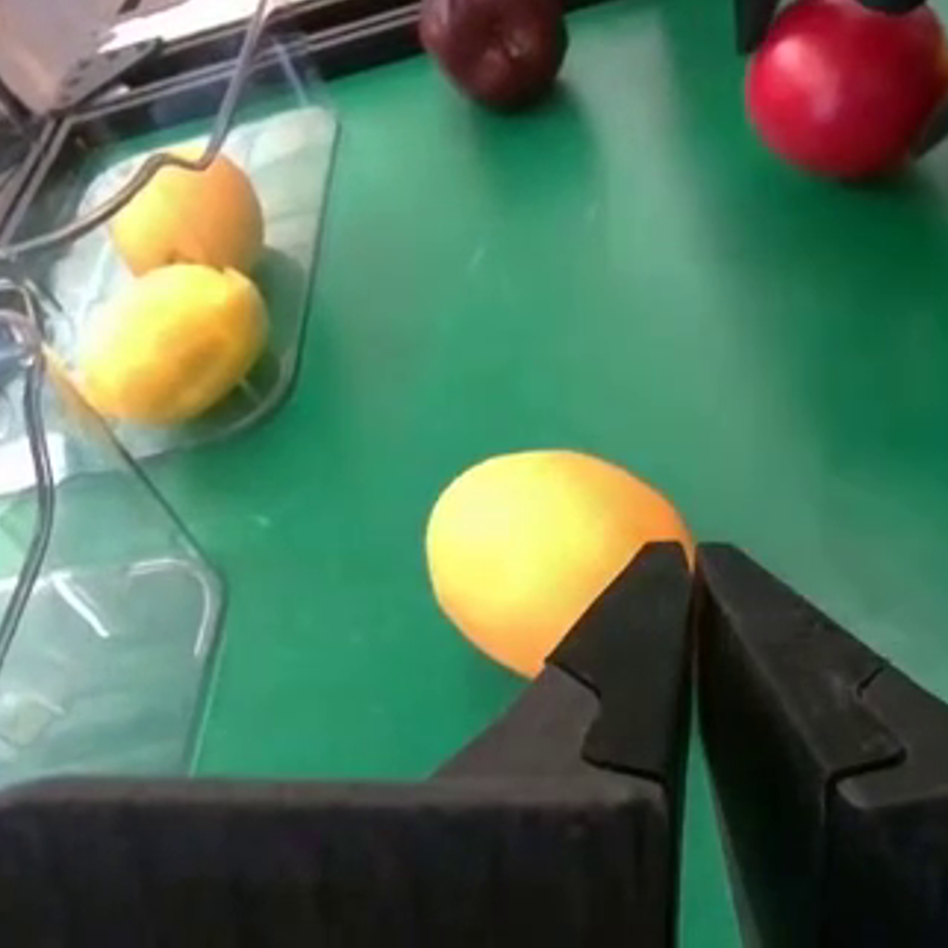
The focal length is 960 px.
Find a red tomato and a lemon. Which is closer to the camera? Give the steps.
Red tomato: pixel (855, 66), depth ≈ 31.1 cm
Lemon: pixel (540, 522), depth ≈ 23.0 cm
Compare the depths: 23.0 < 31.1
Answer: lemon
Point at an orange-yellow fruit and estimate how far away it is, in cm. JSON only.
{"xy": [186, 222], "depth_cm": 38.1}
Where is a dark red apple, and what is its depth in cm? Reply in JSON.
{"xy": [496, 39], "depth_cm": 42.2}
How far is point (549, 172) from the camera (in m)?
0.42
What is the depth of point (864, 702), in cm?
6.8
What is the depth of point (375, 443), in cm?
33.9
